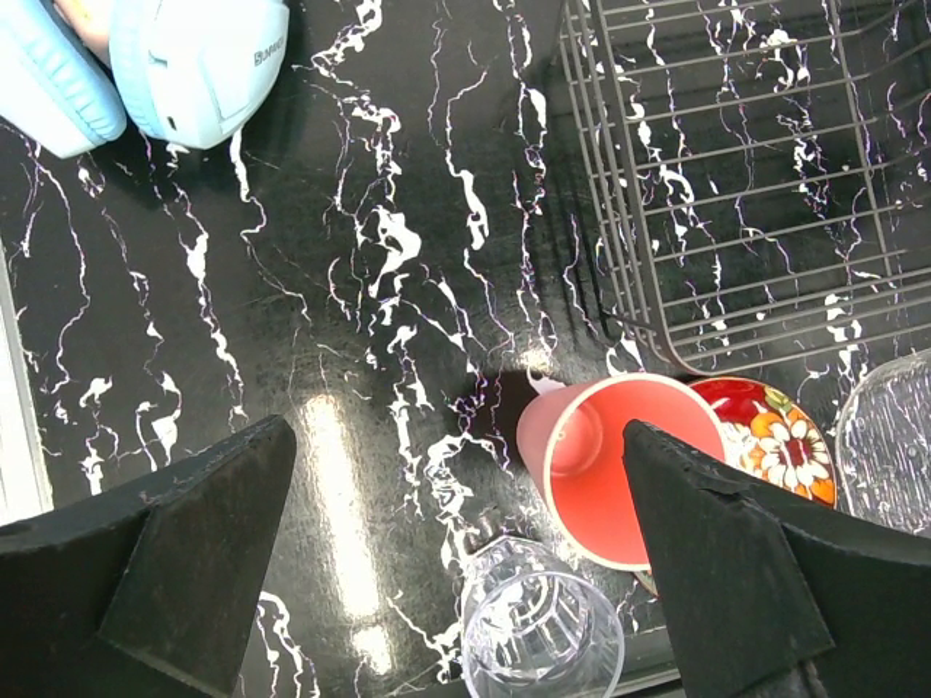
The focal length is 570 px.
Q: Suppose the plate at (774,442) moved straight down the image without any sideways drift. Would it end up in the right half of the frame?
A: yes
Q: Say the plate at (774,442) is blown rightward. Does it drift toward the edge or the middle of the image?
A: the edge
